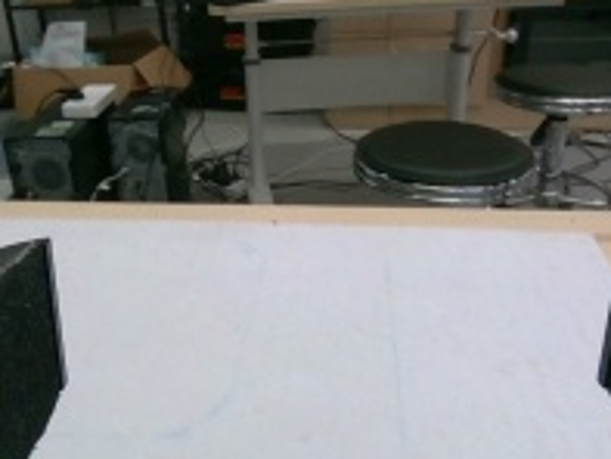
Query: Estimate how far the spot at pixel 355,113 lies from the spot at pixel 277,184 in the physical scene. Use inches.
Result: approx 24 inches
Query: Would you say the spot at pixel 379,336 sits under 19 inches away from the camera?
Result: Yep.
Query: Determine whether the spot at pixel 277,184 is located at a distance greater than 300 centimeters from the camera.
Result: Nope.
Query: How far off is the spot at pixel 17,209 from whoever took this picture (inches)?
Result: 18 inches from the camera.
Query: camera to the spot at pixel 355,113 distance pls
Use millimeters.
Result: About 2662 millimeters from the camera.
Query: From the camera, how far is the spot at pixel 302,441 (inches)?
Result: About 10 inches.
